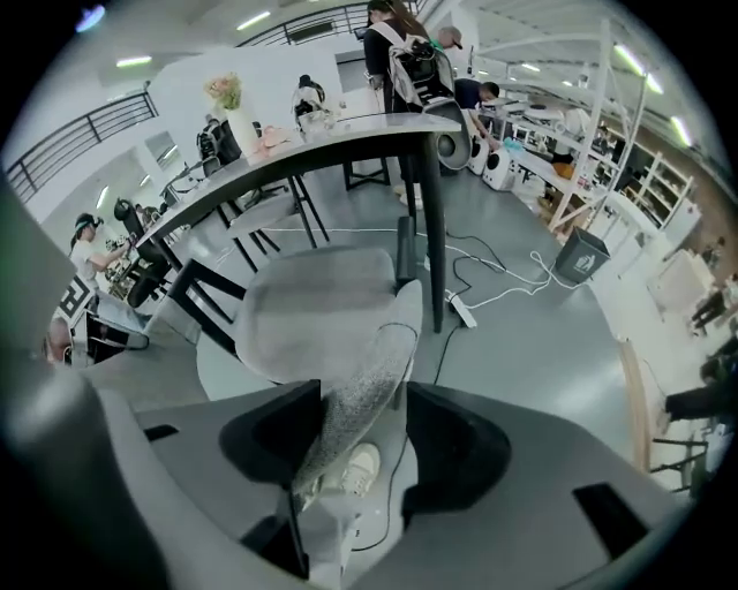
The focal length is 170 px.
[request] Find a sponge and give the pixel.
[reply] not in view
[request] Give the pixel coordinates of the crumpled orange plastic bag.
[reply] not in view
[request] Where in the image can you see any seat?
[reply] (317, 305)
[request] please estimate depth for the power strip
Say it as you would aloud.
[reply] twenty-nine inches
